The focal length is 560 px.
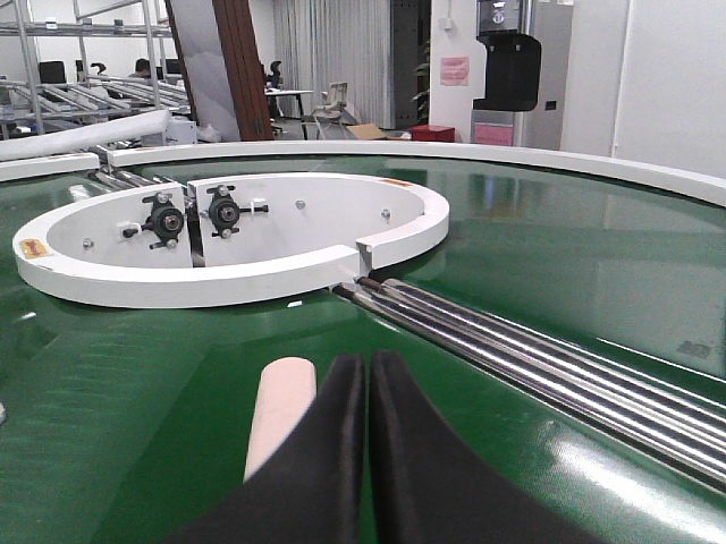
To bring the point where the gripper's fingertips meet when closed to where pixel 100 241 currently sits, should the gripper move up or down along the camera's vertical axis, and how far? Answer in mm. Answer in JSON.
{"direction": "up", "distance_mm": 47}

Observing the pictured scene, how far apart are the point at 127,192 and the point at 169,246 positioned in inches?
4.84

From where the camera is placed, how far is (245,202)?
112.7cm

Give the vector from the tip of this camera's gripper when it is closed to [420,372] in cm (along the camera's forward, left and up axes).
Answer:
(36.2, -4.8, -7.4)

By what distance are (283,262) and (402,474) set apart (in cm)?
57.6

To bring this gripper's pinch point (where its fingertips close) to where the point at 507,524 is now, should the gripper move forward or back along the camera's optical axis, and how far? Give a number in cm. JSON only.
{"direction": "back", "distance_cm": 6.0}

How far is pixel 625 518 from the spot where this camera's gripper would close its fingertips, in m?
0.279

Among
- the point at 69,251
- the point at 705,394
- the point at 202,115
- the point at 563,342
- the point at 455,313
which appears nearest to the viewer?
the point at 705,394

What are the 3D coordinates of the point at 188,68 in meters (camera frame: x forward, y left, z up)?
(2.251, 0.699, 0.734)

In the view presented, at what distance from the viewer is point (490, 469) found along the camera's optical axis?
0.243 feet

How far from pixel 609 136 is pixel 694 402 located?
319.4 centimetres

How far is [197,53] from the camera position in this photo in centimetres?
213.0

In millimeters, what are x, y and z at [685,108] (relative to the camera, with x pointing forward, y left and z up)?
(2917, -1654, 742)

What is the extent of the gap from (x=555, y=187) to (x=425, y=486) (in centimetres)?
118.8

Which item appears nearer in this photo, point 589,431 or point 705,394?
point 589,431

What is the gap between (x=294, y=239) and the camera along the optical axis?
1152 mm

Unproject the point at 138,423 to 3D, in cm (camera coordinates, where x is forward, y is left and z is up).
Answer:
(42.4, 16.9, -12.9)

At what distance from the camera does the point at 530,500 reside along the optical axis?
6.5 centimetres

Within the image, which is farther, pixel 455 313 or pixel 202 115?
pixel 202 115

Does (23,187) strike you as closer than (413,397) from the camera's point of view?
No

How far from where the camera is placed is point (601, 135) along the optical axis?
333.5cm

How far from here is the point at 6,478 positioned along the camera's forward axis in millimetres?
368

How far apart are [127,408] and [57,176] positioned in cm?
114.2

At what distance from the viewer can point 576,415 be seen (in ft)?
1.377

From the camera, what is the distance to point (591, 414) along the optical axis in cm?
42.1

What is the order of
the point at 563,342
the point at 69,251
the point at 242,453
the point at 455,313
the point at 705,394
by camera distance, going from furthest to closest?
the point at 69,251, the point at 455,313, the point at 563,342, the point at 705,394, the point at 242,453

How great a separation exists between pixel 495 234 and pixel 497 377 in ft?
1.423
